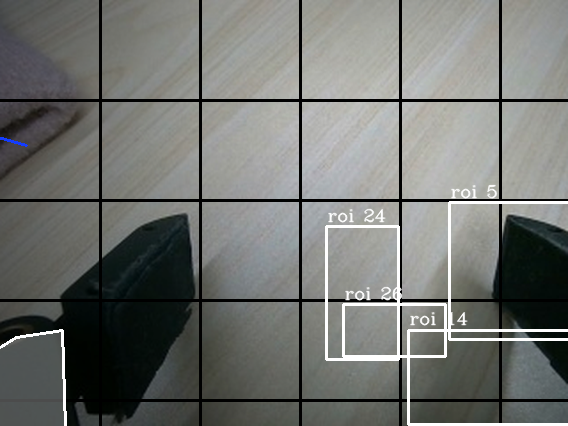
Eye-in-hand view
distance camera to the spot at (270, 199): 11.6 cm.
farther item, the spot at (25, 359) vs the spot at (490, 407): The spot at (490, 407).
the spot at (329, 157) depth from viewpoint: 12.2 cm.
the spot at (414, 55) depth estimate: 14.2 cm.
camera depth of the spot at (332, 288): 10.2 cm.
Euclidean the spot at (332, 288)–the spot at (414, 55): 9.6 cm.
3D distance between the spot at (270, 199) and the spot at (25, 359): 7.3 cm.
